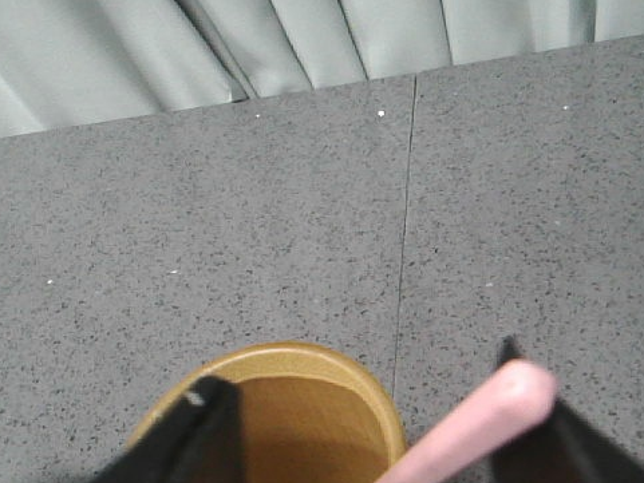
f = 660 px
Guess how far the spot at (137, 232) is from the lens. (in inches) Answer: ~19.2 in
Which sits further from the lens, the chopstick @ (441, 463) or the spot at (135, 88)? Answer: the spot at (135, 88)
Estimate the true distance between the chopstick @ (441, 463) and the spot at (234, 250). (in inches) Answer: ~13.4 in
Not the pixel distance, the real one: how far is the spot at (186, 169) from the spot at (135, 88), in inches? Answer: ~4.5 in
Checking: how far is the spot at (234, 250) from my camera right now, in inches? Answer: ~17.5 in
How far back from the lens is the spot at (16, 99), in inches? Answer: ~24.2 in
